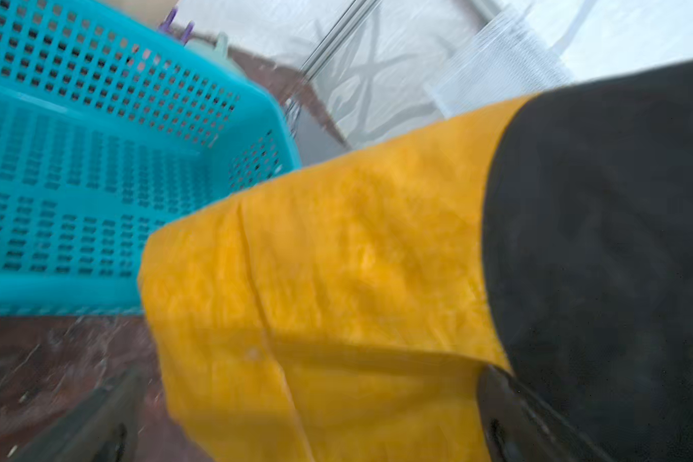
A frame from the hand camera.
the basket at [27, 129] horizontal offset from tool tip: Left by 10 inches
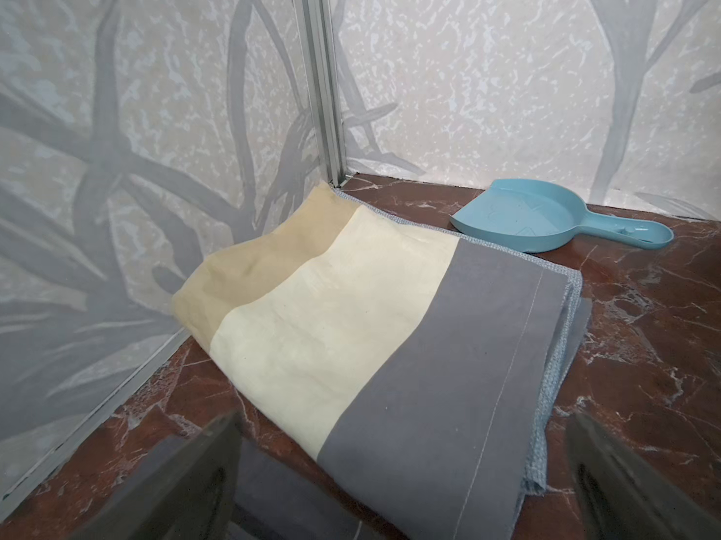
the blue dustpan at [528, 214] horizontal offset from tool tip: Right by 6 inches
